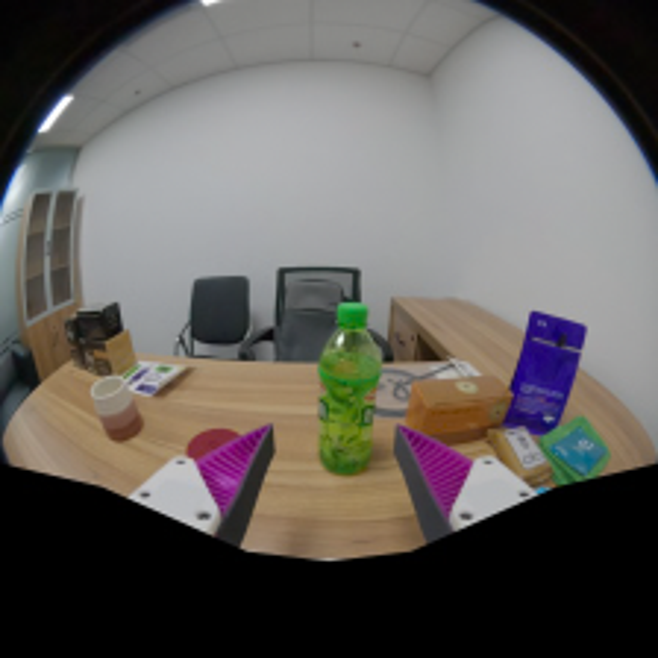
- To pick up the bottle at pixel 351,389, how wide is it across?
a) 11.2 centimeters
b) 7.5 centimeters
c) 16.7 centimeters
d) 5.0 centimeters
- d) 5.0 centimeters
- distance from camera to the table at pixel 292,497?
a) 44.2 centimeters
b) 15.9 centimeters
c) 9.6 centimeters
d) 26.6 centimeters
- d) 26.6 centimeters
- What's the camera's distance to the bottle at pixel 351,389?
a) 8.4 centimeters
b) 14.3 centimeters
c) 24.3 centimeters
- c) 24.3 centimeters
